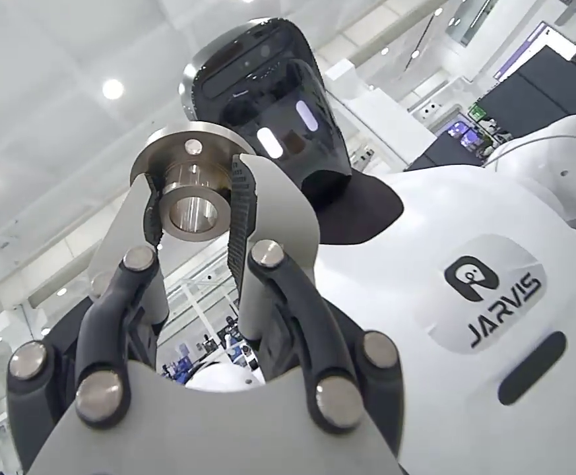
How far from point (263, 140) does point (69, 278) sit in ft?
16.14

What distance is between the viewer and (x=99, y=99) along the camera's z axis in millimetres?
2868

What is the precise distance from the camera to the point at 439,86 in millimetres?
5691

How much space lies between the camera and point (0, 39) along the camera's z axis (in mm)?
1884

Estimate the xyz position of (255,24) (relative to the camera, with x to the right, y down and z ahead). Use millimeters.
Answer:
(-32, -216, 293)

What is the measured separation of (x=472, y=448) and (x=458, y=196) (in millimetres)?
193

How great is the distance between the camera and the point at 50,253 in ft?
13.06

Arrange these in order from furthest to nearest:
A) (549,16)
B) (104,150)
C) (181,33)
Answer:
(549,16) > (104,150) > (181,33)

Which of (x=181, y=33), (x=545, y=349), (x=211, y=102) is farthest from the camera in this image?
(x=181, y=33)

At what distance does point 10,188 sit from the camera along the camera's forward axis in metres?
3.04

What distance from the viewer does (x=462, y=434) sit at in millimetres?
251

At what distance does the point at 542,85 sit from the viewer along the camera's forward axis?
2.91 meters

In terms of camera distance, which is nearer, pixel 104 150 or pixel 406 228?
pixel 406 228

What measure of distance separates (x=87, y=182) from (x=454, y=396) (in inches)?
174.53

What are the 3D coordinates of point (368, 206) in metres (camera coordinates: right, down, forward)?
(0.081, -0.031, 0.349)

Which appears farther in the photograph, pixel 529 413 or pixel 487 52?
pixel 487 52

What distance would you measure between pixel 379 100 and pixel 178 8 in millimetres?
2673

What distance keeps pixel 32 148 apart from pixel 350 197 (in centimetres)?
381.2

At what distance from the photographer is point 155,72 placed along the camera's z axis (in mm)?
3056

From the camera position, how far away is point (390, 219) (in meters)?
0.32

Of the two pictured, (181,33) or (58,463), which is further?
(181,33)

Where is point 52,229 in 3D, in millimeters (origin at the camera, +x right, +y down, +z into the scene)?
(-3266, -49, 3903)

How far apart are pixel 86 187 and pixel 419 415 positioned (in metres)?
4.47
